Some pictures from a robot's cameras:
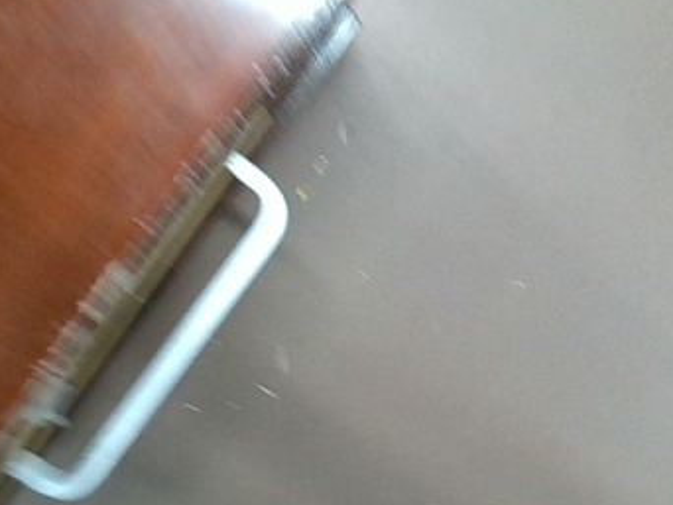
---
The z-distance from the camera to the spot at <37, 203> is 9.6 inches.
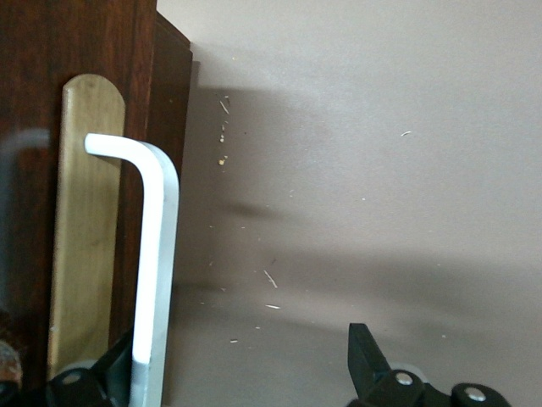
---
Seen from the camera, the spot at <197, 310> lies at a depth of 11.1 inches.
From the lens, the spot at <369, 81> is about 9.4 inches away.
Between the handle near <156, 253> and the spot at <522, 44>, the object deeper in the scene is the spot at <522, 44>.
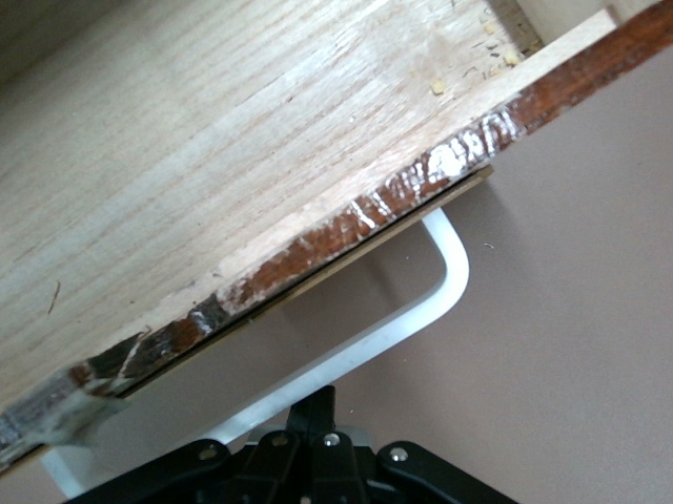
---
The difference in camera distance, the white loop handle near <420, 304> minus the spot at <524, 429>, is -5.6 inches.
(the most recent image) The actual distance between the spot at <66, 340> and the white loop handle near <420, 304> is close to 6.2 inches.
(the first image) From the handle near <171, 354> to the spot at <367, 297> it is 6.3 inches.
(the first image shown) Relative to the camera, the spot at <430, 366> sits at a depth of 18.8 inches.
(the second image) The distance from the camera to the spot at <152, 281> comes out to 4.5 inches.
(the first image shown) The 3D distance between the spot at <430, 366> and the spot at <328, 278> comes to 3.3 inches.
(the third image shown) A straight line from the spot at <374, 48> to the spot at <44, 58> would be 5.6 inches long.
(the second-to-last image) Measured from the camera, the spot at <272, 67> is 10.0 inches away.
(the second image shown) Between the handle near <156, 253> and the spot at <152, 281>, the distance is 0.4 inches.
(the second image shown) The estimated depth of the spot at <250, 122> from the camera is 10.2 inches.
